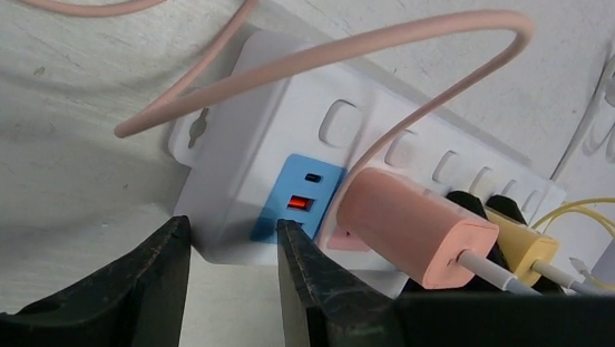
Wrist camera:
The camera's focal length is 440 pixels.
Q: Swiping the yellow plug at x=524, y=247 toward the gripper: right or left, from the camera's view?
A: Left
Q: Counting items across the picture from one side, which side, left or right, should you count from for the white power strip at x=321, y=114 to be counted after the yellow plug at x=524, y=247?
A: Right
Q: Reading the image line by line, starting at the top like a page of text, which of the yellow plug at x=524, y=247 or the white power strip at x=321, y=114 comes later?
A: The yellow plug
